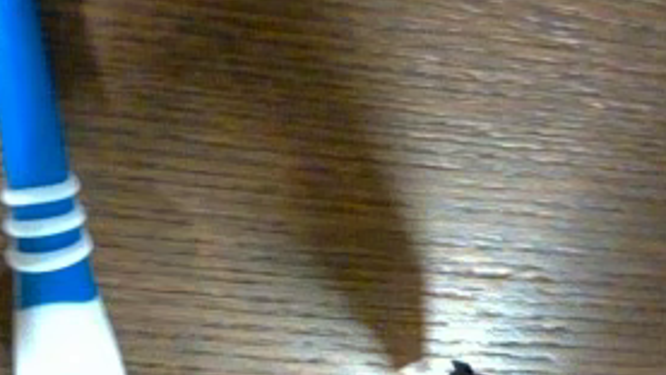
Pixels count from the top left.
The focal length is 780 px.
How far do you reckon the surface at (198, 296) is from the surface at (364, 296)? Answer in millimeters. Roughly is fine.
22mm
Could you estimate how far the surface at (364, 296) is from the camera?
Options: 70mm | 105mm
105mm
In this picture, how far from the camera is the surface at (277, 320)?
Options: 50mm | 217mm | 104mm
104mm
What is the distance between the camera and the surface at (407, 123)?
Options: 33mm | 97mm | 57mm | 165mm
97mm
